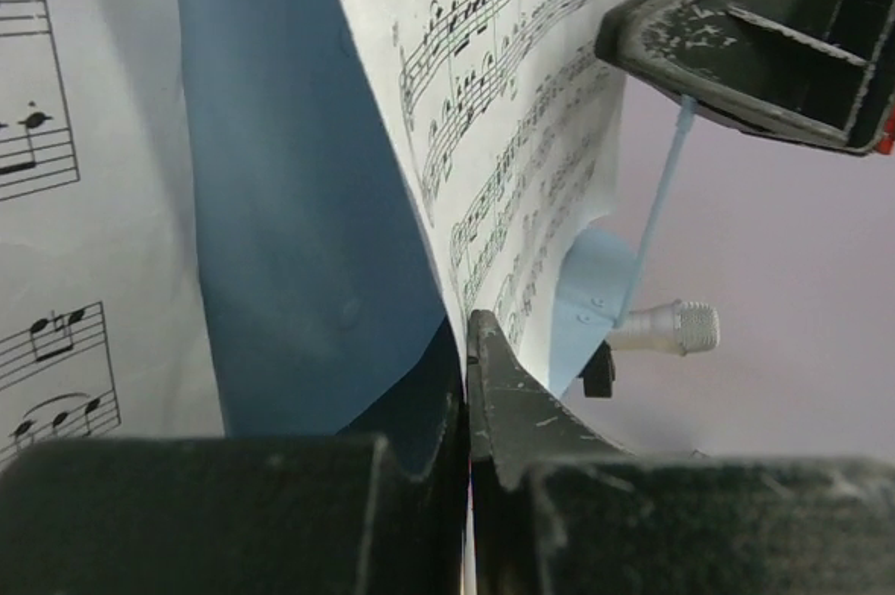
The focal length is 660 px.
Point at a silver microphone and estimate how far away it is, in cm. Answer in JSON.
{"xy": [666, 328], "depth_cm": 57.1}
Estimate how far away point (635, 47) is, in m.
0.167
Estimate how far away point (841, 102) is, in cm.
19.2
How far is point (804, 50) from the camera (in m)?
0.189
